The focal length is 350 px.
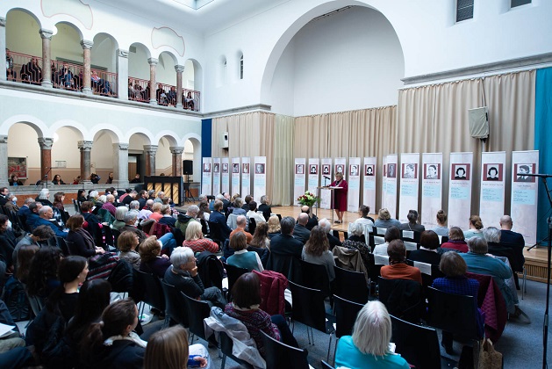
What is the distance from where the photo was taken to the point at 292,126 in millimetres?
14180

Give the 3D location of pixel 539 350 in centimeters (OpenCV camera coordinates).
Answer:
(251, 159, 332)

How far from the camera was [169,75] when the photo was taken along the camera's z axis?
1819 cm

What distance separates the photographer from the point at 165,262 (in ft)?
11.3

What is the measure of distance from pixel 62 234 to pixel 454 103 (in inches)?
334

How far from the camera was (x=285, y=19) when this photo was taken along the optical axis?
1189cm

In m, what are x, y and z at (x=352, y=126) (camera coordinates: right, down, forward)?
(2.69, -2.06, 12.23)

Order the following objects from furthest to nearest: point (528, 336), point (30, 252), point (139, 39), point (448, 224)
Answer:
point (139, 39), point (448, 224), point (528, 336), point (30, 252)

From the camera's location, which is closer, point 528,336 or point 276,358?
point 276,358

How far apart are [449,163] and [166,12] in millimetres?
11681

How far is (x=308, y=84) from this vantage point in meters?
13.7

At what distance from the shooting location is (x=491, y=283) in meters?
3.13

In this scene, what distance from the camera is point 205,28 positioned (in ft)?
48.9

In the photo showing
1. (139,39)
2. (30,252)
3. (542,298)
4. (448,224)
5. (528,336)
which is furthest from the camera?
(139,39)

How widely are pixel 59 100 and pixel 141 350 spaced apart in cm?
1264

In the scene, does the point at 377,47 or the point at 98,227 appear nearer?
the point at 98,227

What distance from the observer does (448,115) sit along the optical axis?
8.27 metres

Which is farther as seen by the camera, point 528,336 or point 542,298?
point 542,298

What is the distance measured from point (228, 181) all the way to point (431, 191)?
26.6ft

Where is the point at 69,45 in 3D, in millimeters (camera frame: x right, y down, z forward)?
(-9481, -6394, 15961)

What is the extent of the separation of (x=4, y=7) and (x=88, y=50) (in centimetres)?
247

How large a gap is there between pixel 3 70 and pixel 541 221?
49.1ft

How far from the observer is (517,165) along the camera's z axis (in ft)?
22.8
